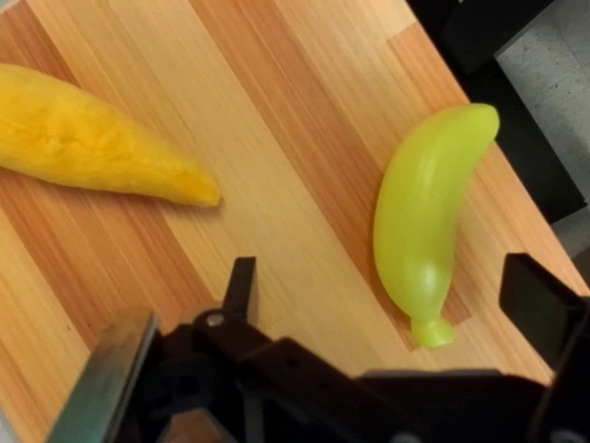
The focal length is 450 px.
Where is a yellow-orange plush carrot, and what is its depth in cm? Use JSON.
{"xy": [78, 135], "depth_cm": 18.2}
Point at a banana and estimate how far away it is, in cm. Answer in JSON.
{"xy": [424, 209], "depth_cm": 19.3}
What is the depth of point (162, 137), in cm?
22.1
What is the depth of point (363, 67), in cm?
21.6
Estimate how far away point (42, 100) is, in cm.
18.0
